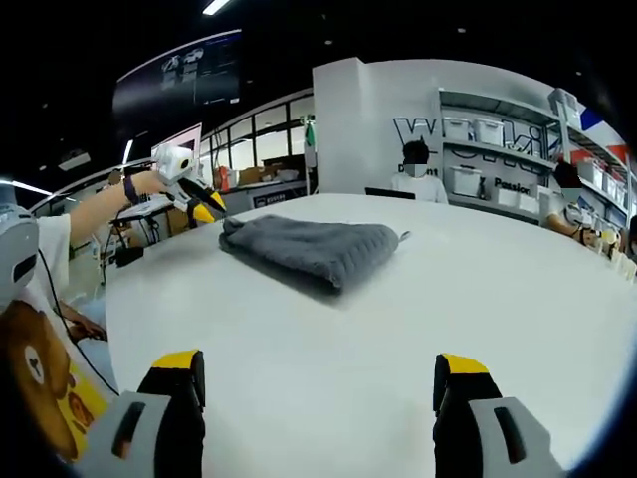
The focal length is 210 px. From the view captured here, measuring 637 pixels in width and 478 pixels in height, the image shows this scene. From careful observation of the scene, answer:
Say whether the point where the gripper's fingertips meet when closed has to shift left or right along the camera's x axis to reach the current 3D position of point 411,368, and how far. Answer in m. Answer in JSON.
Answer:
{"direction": "right", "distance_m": 0.067}

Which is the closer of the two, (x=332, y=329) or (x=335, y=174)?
(x=332, y=329)

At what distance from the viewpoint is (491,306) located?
0.198 meters

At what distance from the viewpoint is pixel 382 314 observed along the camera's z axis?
22.2 cm

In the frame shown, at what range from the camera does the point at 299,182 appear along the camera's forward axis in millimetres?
2645

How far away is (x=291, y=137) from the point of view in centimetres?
346.2

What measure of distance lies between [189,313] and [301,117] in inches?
154.51

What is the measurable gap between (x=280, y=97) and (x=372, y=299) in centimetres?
417.1

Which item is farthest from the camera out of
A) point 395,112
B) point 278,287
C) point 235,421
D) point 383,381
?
point 395,112

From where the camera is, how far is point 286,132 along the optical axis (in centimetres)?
347.9

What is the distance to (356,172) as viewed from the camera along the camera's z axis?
99.67 inches

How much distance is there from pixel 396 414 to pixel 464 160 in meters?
2.577

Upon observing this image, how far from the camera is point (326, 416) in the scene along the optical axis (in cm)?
12.0

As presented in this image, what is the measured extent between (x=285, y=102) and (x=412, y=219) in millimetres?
3940

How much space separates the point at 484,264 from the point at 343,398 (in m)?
0.338

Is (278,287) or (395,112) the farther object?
(395,112)

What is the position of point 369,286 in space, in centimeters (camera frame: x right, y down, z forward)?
(6.6, 4.1, 27.6)

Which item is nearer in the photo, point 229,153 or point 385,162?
point 385,162

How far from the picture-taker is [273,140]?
369.3cm

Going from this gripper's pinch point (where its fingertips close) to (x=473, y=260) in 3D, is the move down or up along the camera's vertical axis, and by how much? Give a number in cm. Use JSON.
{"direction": "up", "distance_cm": 4.7}

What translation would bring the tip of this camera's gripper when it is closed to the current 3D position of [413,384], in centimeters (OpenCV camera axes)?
(6.4, 4.9, 0.7)

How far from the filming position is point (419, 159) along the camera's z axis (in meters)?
1.360

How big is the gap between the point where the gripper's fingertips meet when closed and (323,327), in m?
0.087

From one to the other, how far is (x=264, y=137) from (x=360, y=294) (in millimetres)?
4505

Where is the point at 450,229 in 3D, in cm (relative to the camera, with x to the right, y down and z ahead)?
(34.7, -7.0, 48.0)

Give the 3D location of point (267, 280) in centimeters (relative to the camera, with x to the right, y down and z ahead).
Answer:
(-8.1, 3.7, 30.9)

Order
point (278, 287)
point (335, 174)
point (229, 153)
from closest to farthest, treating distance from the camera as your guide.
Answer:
1. point (278, 287)
2. point (335, 174)
3. point (229, 153)
